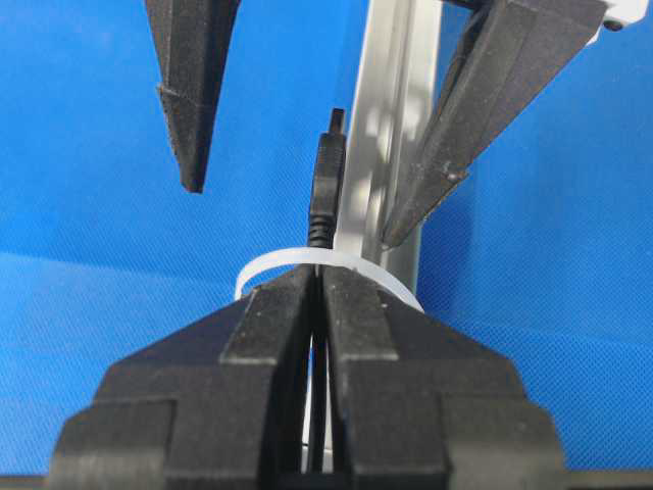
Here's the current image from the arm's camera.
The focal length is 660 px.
From the camera, the point at (247, 85) is more distant than the point at (615, 446) by 7.2 cm.
The picture puts the point at (567, 145) at a depth of 27.5 cm.
Looking through the camera, the point at (271, 34) is about 30.4 cm away.
A string stretched from the point at (400, 62) to the point at (615, 446) would measure 15.7 cm.
Comparing how far the point at (178, 451) and the point at (400, 62) are from the camera, the nearer is the point at (178, 451).
In this image, the depth of the point at (157, 100) is roughly 28.7 cm.
